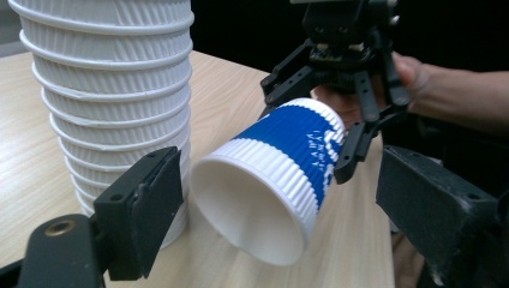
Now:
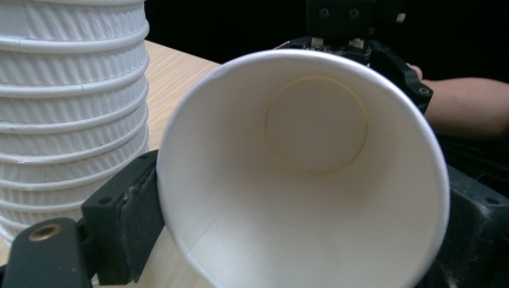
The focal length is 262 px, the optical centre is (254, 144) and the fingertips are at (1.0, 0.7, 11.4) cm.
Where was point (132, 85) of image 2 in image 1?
[179, 91]
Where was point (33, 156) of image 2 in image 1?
[110, 145]
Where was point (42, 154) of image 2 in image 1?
[116, 143]
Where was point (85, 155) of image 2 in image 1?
[145, 145]
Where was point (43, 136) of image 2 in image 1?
[118, 130]
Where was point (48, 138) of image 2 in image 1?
[121, 132]
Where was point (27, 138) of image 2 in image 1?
[107, 131]
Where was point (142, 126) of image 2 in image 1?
[185, 124]
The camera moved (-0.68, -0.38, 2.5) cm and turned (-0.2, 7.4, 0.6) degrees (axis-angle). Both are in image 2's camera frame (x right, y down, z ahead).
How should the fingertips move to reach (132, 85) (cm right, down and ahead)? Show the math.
Match in image 1: (179, 91)
Lens distortion: small
Without the rotation = (179, 91) rotated by (0.2, -7.4, -0.6) degrees = (140, 89)
Disparity in x = 140 − 132 = 8 px, too small to triangulate
Depth ≈ 11.5 cm
Right of the camera = (x − centre x) × depth ÷ focal length = (132 − 254) × 11.5 ÷ 262 = -5.4 cm
Down from the camera = (y − centre y) × depth ÷ focal length = (85 − 144) × 11.5 ÷ 262 = -2.6 cm
Offset = (right, down, depth) − fingertips = (-5.4, -2.6, 11.5) − (1.0, 0.7, 11.4) = (-6.4, -3.3, 0.1) cm
Between the fingers? no
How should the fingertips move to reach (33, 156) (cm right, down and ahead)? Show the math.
Match in image 1: (110, 145)
Lens distortion: small
Without the rotation = (110, 145) rotated by (0.2, -7.4, -0.6) degrees = (62, 146)
Disparity in x = 62 − 33 = 29 px
Pixels from centre = 62 − 254 = -192 px
Depth = (focal length × move right − pixels from centre × move ahead) ÷ disparity = (262 × (-0.68) − (-192) × 2.5) ÷ 29 = (-178.16 − (-480)) ÷ 29 = 301.84 ÷ 29 = 10.4 cm
Right of the camera = (x − centre x) × depth ÷ focal length = (33 − 254) × 10.4 ÷ 262 = -8.8 cm
Down from the camera = (y − centre y) × depth ÷ focal length = (156 − 144) × 10.4 ÷ 262 = 0.5 cm
Offset = (right, down, depth) − fingertips = (-8.8, 0.5, 10.4) − (1.0, 0.7, 11.4) = (-9.8, -0.2, -1.0) cm
Between the fingers? no
